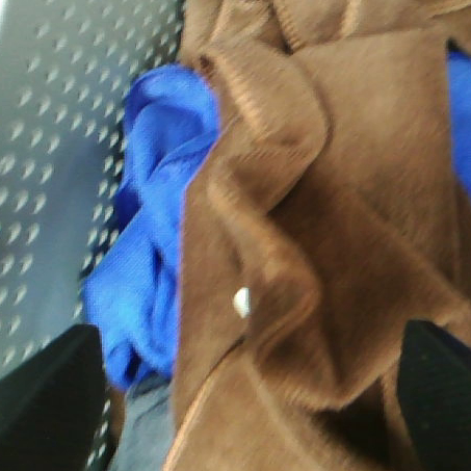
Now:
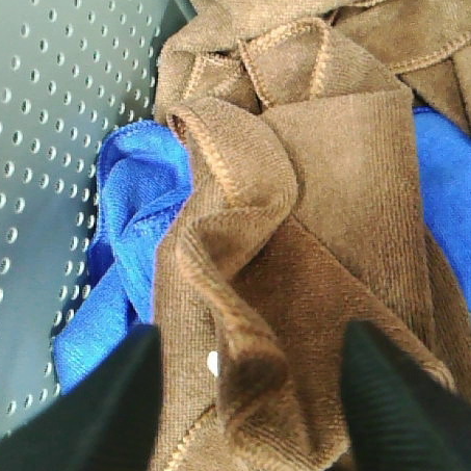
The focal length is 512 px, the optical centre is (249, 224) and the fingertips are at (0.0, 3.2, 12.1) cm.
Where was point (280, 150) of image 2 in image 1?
[309, 92]
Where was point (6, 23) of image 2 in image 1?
out of view
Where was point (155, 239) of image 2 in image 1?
[182, 184]
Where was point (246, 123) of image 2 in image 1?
[276, 63]
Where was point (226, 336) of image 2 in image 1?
[260, 263]
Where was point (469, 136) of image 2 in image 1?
out of view
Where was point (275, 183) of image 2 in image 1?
[304, 125]
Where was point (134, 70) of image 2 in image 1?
[160, 13]
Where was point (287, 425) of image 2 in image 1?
[314, 357]
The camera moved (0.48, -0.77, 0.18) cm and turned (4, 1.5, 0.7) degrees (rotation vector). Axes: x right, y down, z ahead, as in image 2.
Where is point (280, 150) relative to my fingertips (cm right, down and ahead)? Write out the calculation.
Same point in image 1: (309, 92)
Lens distortion: small
Without the rotation = (309, 92) rotated by (-4, -1.5, -0.7) degrees = (293, 129)
Shift in y = 129 - 150 = -21 px
Pixels from centre = 129 - 224 = -95 px
Depth = (focal length × move down - pixels from centre × move ahead) / shift = (512 × (-0.77) - (-95) × 0.18) / (-21) = (-394.24 - (-17.1)) / (-21) = -377.14 / (-21) = 18.0 cm
Right of the camera = (x - centre x) × depth / focal length = (280 - 249) × 18.0 / 512 = 1.1 cm
Down from the camera = (y - centre y) × depth / focal length = (150 - 224) × 18.0 / 512 = -2.6 cm
Offset = (right, down, depth) - fingertips = (1.1, -2.6, 18.0) - (0.0, 3.2, 12.1) = (1.1, -5.8, 5.9) cm
Between the fingers? no
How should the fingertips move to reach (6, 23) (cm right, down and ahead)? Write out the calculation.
Same point in image 1: out of view, so can't triangulate
Depth ≈ 14.8 cm
Right of the camera = (x - centre x) × depth / focal length = (6 - 249) × 14.8 / 512 = -7.0 cm
Down from the camera = (y - centre y) × depth / focal length = (23 - 224) × 14.8 / 512 = -5.8 cm
Offset = (right, down, depth) - fingertips = (-7.0, -5.8, 14.8) - (0.0, 3.2, 12.1) = (-7.0, -9.0, 2.7) cm
Between the fingers? no
